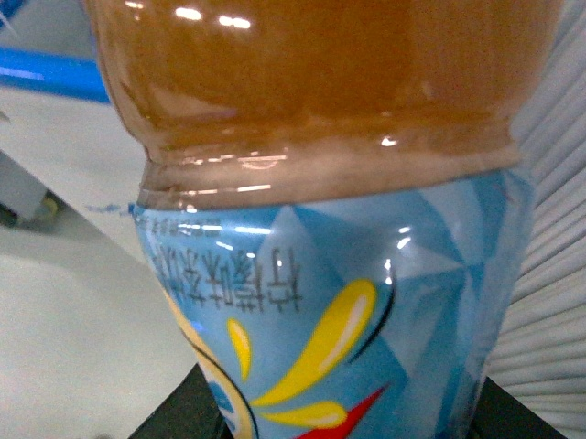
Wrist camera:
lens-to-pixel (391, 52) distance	6.3 cm
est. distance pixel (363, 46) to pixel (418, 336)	4.9 cm
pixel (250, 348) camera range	6.0 cm
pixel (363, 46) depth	6.1 cm
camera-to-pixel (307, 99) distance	6.3 cm
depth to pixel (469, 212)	7.3 cm
